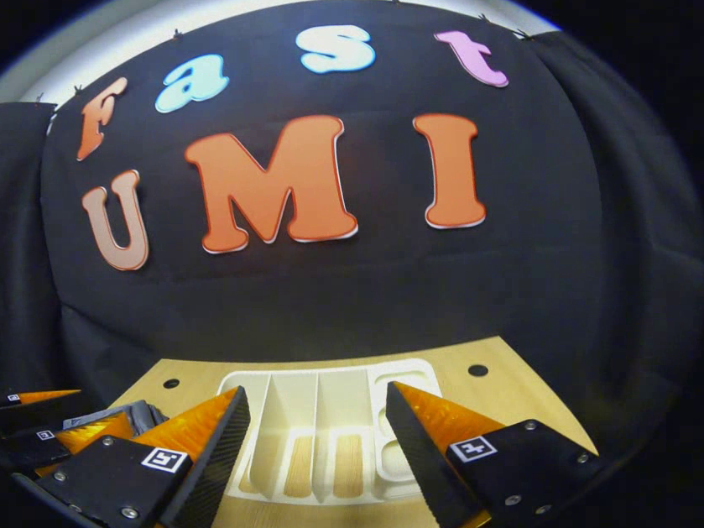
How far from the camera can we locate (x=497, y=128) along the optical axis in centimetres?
52.1

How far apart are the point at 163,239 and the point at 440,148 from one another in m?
0.696

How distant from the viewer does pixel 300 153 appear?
50.4cm

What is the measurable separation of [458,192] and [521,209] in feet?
0.645

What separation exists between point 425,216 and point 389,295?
0.703ft

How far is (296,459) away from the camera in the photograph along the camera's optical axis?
33.2cm

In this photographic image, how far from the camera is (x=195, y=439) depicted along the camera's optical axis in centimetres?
7.0

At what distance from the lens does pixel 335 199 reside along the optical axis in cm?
53.4

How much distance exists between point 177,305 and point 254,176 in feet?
1.399

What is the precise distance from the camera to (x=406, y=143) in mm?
517

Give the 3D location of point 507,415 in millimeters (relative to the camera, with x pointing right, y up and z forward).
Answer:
(324, -319, 380)

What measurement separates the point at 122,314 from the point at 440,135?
1.030 meters

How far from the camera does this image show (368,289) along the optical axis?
1.953 ft

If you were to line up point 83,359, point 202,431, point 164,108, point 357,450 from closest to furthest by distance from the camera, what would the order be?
point 202,431 → point 357,450 → point 164,108 → point 83,359

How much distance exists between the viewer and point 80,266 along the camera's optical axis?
0.536 m

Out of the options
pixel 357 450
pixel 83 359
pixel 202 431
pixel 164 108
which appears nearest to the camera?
pixel 202 431

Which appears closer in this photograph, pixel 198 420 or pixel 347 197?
pixel 198 420

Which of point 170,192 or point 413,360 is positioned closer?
point 413,360

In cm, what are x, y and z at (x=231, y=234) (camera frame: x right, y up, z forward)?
(-26.2, 7.6, 54.4)

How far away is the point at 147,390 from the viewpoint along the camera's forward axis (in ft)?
1.696

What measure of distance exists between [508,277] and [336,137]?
552mm

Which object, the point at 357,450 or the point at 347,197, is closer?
the point at 357,450

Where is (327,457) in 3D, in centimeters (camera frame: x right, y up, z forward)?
(-2.2, -35.8, 33.1)
